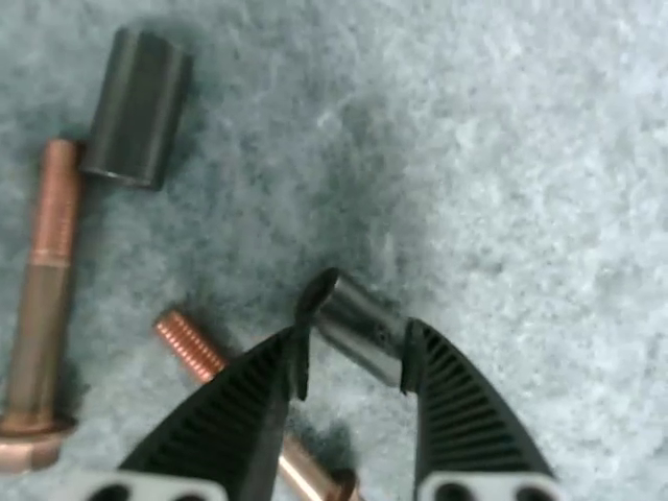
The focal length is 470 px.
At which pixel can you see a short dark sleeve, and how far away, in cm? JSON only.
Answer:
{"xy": [359, 326], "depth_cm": 12.3}

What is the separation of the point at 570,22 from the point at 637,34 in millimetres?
25

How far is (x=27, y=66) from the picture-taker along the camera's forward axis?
0.353 ft

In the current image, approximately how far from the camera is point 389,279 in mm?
134

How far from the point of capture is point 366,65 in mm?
129

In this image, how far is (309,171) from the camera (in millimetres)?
126

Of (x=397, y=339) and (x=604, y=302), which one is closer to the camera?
(x=397, y=339)

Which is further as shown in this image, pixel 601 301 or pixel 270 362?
pixel 601 301

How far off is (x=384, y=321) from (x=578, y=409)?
0.076 meters

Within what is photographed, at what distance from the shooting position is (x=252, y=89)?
12.1cm

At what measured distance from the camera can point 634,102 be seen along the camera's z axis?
0.149m

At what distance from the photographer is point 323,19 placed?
125 millimetres

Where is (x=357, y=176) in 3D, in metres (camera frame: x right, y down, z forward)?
(0.003, -0.021, 0.130)

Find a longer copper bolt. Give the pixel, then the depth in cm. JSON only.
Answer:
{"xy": [42, 304], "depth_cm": 10.4}

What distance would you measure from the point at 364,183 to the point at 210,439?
75mm

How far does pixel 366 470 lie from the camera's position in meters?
0.136

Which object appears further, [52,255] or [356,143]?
[356,143]

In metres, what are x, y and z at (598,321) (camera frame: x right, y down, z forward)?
(0.080, 0.023, 0.151)
